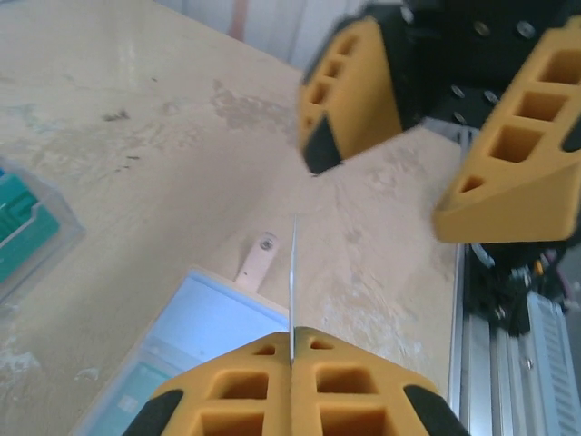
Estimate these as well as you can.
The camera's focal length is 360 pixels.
What's the camera's distance to the spot at (387, 32)?
0.150 m

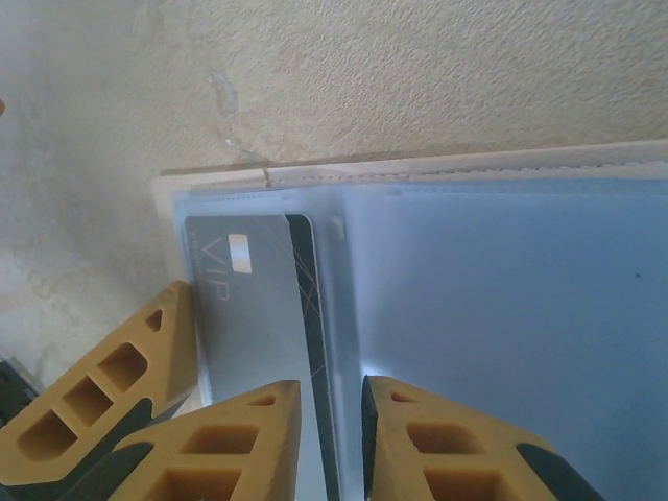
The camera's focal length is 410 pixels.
What's the camera's distance to the spot at (190, 57)?
0.120 m

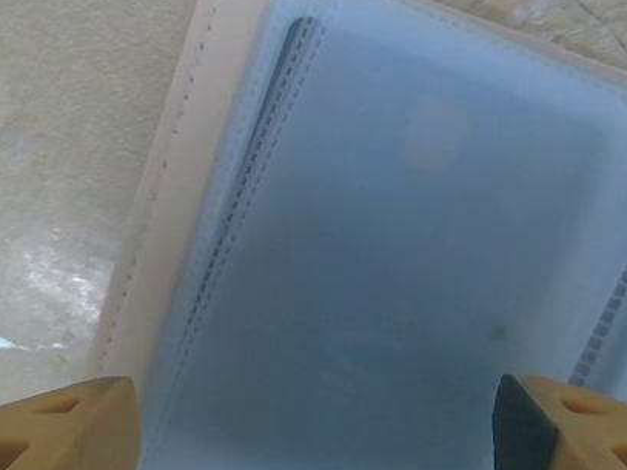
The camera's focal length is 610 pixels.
What's the camera's distance to the spot at (245, 271)?
0.105 m

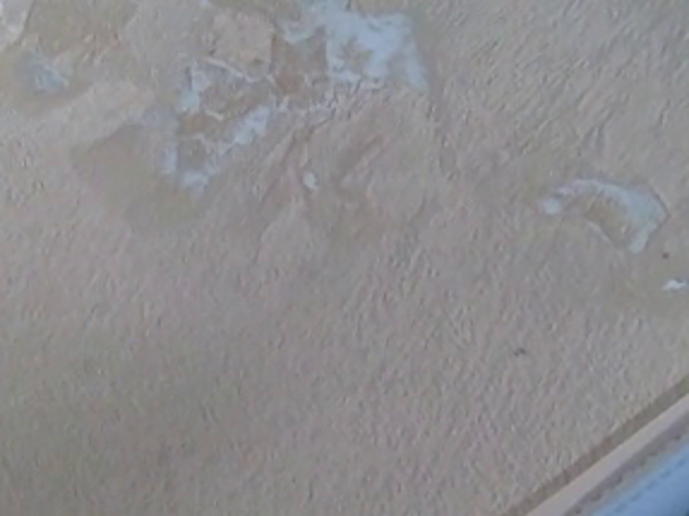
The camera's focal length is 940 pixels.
What's the camera's distance to the spot at (630, 486)?
0.111 m

